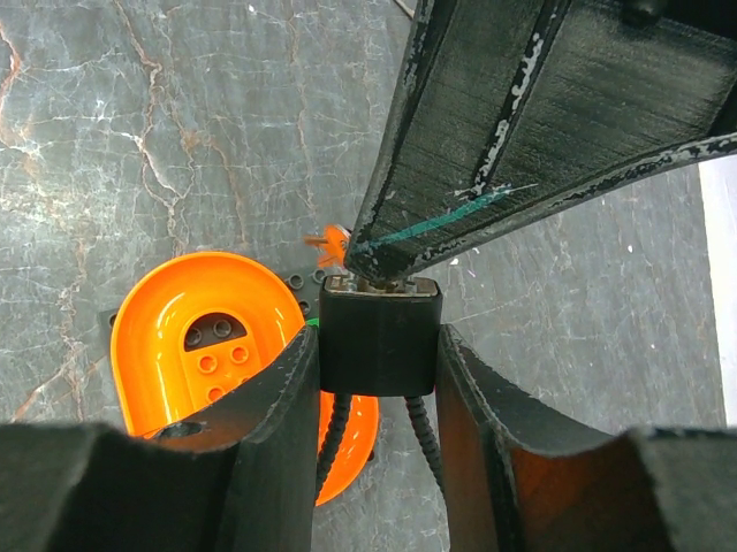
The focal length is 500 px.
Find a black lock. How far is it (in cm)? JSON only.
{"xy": [379, 319], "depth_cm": 13.3}
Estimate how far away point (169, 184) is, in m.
0.279
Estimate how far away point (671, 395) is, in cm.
48.5
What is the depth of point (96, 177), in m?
0.260
